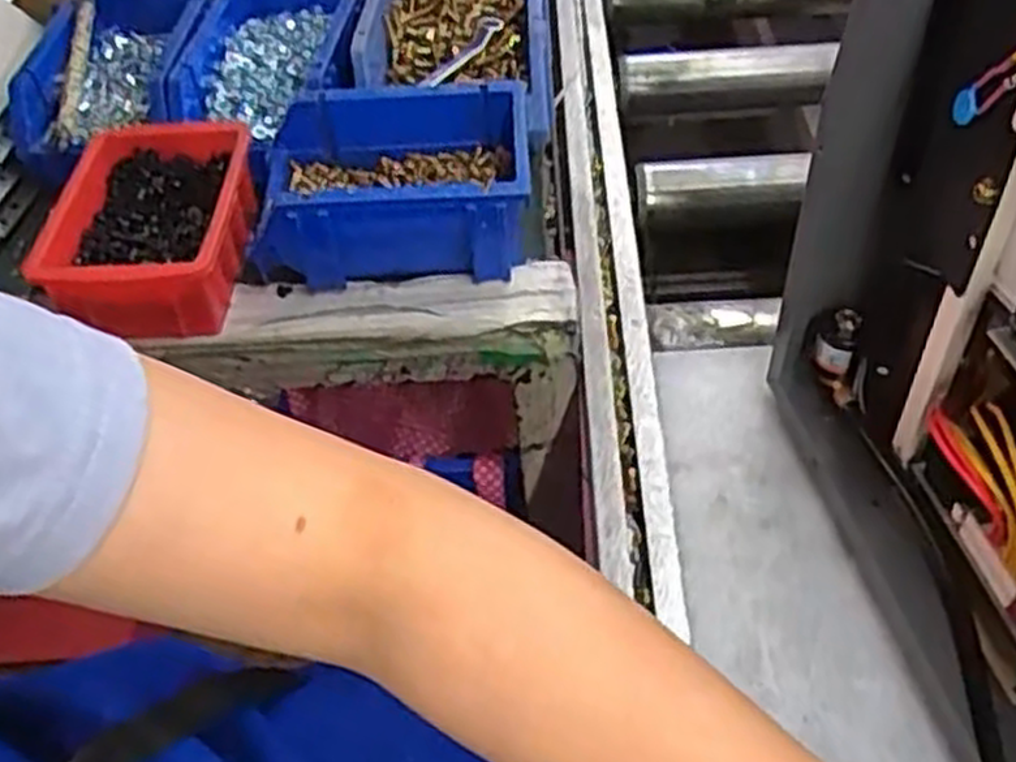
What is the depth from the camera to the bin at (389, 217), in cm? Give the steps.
Opposite edges: (266, 184), (531, 184)
True size across the view ~ 15.6 cm
Size in the image = 531 - 266 = 265 px
Focal length ~ 980 px
Distance from the camera = focal length * true size / size in the image = 980 * 15.6 / 265 = 57.7 cm
